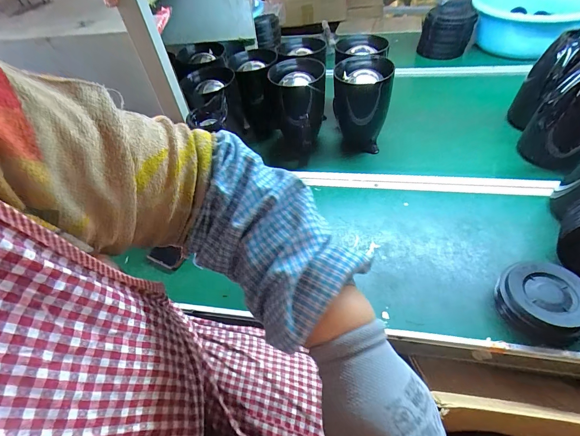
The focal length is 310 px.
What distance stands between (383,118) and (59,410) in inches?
30.29

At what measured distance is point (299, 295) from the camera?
0.22 meters

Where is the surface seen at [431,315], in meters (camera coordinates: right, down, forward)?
(0.236, 0.163, 0.506)

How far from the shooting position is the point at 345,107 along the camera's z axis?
794 mm

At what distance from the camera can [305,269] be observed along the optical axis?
219 millimetres

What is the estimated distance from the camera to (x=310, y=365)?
1.248ft

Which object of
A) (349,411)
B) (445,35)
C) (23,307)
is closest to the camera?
(23,307)

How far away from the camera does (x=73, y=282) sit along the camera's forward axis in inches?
7.35

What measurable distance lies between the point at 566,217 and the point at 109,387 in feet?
2.24

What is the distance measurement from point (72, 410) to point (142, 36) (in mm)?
538

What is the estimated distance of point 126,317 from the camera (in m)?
0.22

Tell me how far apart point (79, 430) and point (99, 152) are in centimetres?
17.2

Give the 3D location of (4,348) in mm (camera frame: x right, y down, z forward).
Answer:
(-150, 68, 156)

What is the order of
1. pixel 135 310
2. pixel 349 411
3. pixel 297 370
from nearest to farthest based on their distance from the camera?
pixel 349 411 < pixel 135 310 < pixel 297 370

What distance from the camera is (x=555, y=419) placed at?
0.42 meters

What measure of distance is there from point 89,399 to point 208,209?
0.495 feet

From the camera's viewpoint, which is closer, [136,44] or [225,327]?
[225,327]

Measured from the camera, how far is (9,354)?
0.515 ft

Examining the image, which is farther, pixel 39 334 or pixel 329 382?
pixel 329 382

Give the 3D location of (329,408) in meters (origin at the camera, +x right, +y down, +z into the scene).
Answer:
(0.027, 0.131, 0.206)

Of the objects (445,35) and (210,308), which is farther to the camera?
(445,35)

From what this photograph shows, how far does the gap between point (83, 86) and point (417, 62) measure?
1.27 metres

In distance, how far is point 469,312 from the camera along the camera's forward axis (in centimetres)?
50.8
